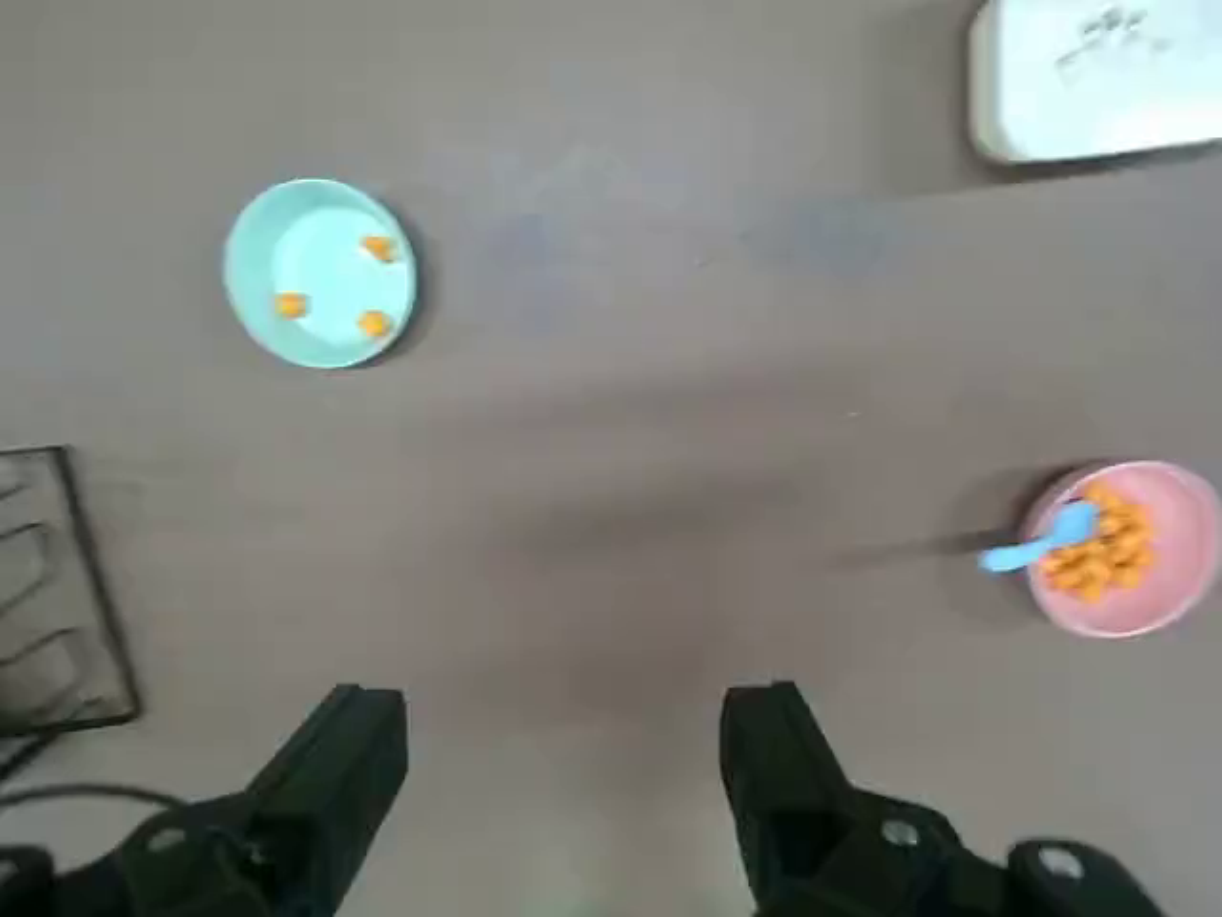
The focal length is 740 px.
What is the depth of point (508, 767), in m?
0.620
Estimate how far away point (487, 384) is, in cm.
54.1
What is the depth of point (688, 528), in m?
0.573
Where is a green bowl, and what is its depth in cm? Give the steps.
Pixel: (258, 291)
Endpoints: (320, 180), (320, 367)
Size in pixels = 367 - 180 = 187 px
Real size ≈ 12.1 cm
Distance from the camera = focal length * real size / size in pixels = 740 * 12.1 / 187 = 47.9 cm
